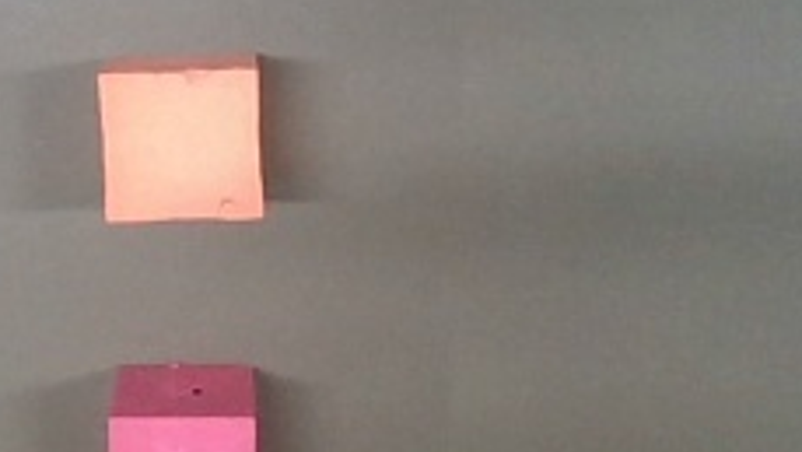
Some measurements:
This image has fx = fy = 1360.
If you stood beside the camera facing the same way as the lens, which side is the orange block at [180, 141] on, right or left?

left

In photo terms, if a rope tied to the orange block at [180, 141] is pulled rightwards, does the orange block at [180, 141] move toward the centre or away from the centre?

toward the centre

